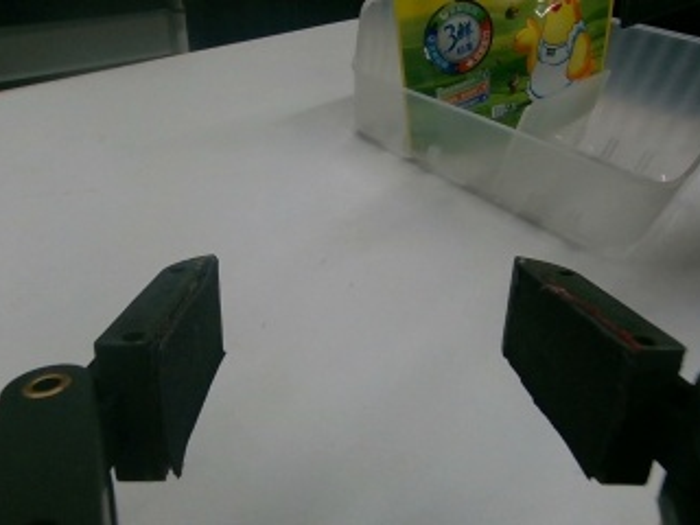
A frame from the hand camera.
Estimate the camera's range to the spot at pixel (504, 60). -> 31.4 cm.
Estimate the camera's range to the spot at pixel (480, 152). -> 30.2 cm.
Estimate the camera's range to the spot at pixel (626, 110). -> 35.9 cm.
Estimate the camera's range to the spot at pixel (283, 477). -> 16.7 cm.
Estimate the camera's range to the spot at pixel (167, 66). -> 45.0 cm.
Estimate the camera's range to the spot at pixel (458, 320). -> 23.4 cm.
So is the spot at pixel (372, 195) further from the camera than 70 cm, would you say? -> No.
Roughly how far is the spot at pixel (480, 152) from the spot at pixel (504, 60) in the actual scene? -> 6.6 cm.
